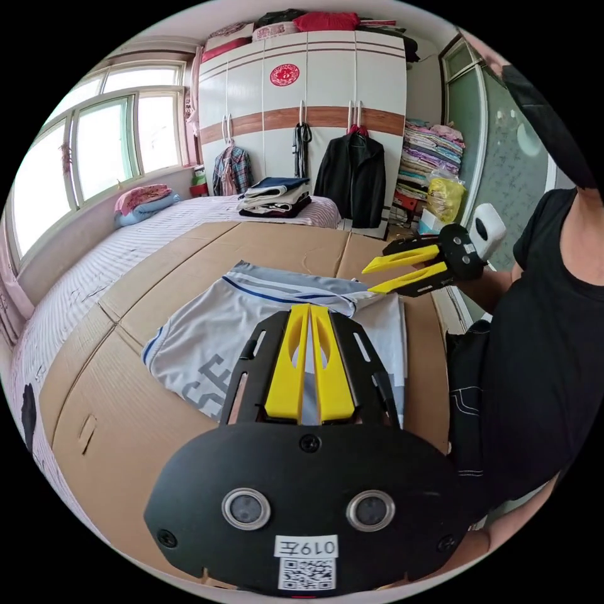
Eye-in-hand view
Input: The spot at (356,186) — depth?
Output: 178.8 cm
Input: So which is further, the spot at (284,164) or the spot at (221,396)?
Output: the spot at (284,164)
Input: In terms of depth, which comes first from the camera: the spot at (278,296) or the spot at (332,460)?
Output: the spot at (332,460)
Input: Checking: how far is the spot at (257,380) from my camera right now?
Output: 7.3 cm
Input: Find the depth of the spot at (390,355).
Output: 33.6 cm
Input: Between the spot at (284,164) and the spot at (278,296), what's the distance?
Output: 251.9 cm
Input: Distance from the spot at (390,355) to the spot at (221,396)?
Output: 33.5 cm
